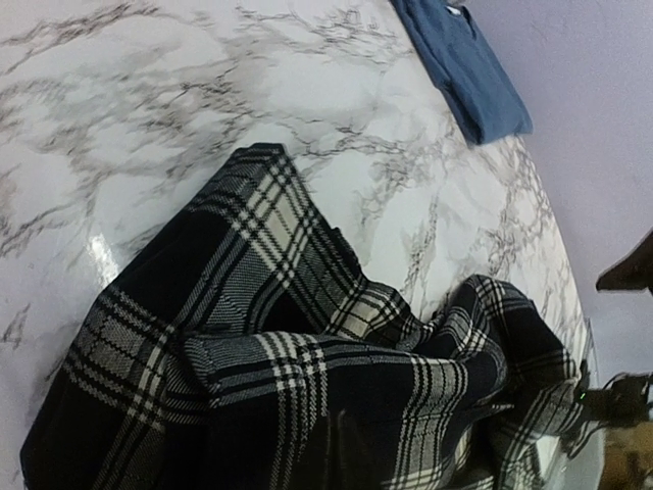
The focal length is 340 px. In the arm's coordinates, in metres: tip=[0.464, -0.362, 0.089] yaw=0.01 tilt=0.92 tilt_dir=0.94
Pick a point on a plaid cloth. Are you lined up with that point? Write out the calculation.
Plaid cloth: at (170, 402)
Where the gripper would land if lowered vertically: (300, 419)
Error right in the picture ≈ -0.040 m
Error up in the picture ≈ 0.004 m
Picture right, in the arm's axes = (cos(yaw), sin(yaw)) = (cos(0.01), sin(0.01)) = (1.000, 0.010)
Picture up, in the arm's axes = (-sin(yaw), cos(yaw)) = (-0.010, 1.000)
Move = error right × picture right + error up × picture up = -0.040 × (1.000, 0.010) + 0.004 × (-0.010, 1.000) = (-0.040, 0.004) m
Goal = tip + move = (0.464, -0.362) + (-0.040, 0.004) = (0.424, -0.358) m
Distance to move = √((-0.040)² + 0.004²) = 0.040 m
Lined up (within 0.02 m)? 0.040 ≥ 0.02, so no
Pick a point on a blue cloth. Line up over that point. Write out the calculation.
Blue cloth: at (461, 63)
Where the gripper would land if lowered vertically: (300, 419)
Error right in the picture ≈ 0.257 m
Error up in the picture ≈ 0.357 m
Picture right, in the arm's axes = (cos(yaw), sin(yaw)) = (cos(0.01), sin(0.01)) = (1.000, 0.010)
Picture up, in the arm's axes = (-sin(yaw), cos(yaw)) = (-0.010, 1.000)
Move = error right × picture right + error up × picture up = 0.257 × (1.000, 0.010) + 0.357 × (-0.010, 1.000) = (0.253, 0.360) m
Goal = tip + move = (0.464, -0.362) + (0.253, 0.360) = (0.717, -0.002) m
Distance to move = √(0.253² + 0.360²) = 0.440 m
Lined up before the move (within 0.02 m)? 0.440 ≥ 0.02, so no
